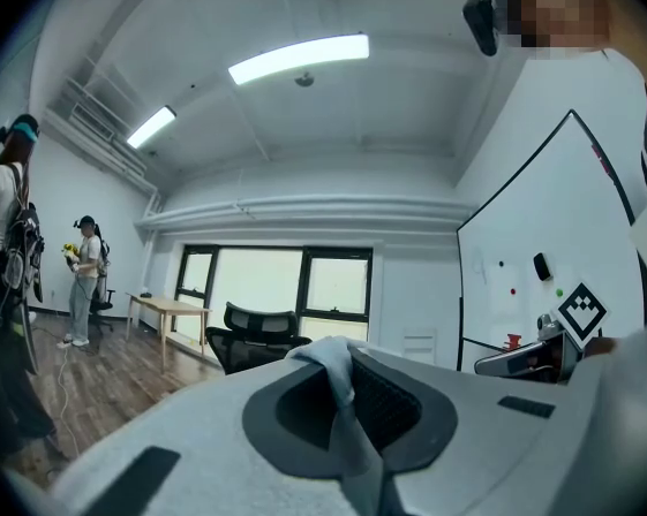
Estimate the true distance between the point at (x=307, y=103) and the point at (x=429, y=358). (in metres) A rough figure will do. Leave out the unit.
3.3
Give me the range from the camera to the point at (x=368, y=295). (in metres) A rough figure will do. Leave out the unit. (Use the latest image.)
2.1
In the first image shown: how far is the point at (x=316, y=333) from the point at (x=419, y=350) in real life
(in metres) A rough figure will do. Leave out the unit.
1.2
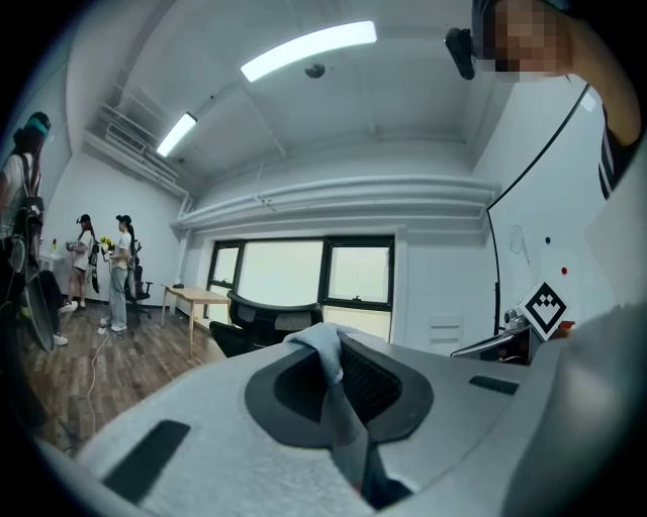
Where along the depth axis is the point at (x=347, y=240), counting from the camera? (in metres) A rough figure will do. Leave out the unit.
2.0
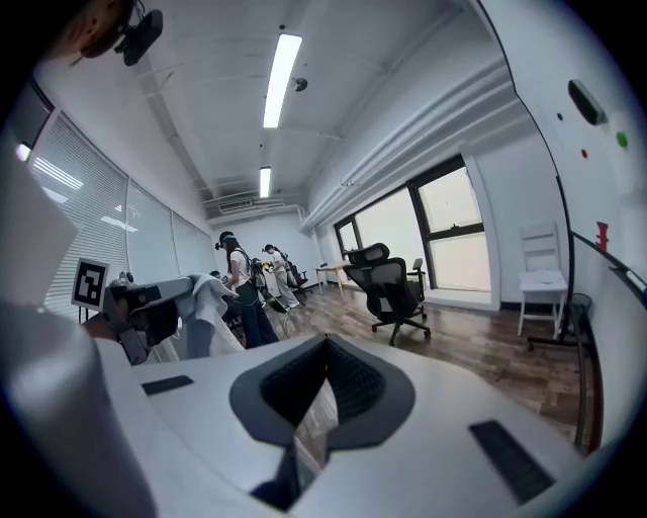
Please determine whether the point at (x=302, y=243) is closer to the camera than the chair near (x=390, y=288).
No
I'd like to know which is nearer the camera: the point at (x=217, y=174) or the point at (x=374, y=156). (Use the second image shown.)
point at (x=374, y=156)
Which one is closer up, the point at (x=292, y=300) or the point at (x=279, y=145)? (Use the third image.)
point at (x=279, y=145)
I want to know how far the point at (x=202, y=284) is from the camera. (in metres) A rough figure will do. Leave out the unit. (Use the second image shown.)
2.6
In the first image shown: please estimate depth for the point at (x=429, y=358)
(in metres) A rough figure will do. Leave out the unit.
1.5
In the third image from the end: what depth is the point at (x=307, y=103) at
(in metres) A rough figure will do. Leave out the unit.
1.7
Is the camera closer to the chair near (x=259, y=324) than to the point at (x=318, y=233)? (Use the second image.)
Yes
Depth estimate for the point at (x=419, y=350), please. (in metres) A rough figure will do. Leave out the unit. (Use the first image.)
1.5
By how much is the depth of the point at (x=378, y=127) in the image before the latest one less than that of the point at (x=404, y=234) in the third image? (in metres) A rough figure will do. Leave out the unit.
0.7
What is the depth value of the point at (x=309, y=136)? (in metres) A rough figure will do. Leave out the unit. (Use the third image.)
2.5
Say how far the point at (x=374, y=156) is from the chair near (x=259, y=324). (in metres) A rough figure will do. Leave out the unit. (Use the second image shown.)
2.2
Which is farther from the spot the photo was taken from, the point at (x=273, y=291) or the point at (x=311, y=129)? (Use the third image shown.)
point at (x=273, y=291)
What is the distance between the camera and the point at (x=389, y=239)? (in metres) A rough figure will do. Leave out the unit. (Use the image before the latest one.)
1.8
